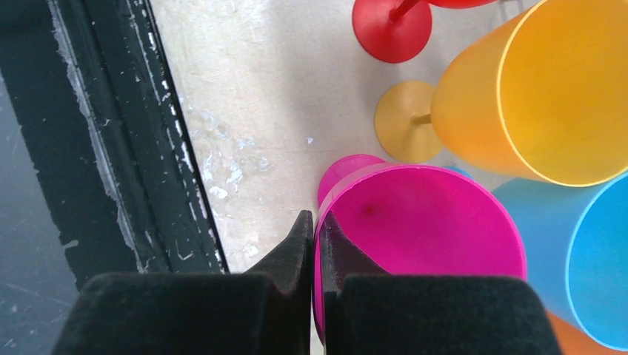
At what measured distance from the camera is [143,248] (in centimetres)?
26.0

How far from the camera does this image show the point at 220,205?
0.897 ft

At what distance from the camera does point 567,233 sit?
13.7 cm

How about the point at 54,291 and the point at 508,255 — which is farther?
the point at 54,291

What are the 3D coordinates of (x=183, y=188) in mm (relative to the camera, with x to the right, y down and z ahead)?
(-113, 5, 264)

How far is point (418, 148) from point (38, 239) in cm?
32.0

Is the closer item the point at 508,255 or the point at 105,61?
the point at 508,255

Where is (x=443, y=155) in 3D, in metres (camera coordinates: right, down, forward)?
(0.115, -0.025, 0.301)

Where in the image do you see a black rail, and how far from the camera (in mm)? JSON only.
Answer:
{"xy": [112, 148], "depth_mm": 251}

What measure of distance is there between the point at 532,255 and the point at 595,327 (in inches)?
1.79

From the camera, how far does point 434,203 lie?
0.140 m

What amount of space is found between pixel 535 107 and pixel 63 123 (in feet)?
1.088

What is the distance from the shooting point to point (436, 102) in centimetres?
18.1

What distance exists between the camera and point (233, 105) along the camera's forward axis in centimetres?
26.9

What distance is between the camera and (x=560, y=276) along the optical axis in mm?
138

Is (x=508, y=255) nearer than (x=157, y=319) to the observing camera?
No

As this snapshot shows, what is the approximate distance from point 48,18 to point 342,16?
0.745 ft

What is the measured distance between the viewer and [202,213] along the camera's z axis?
0.268 metres

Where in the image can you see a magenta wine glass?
[429,245]
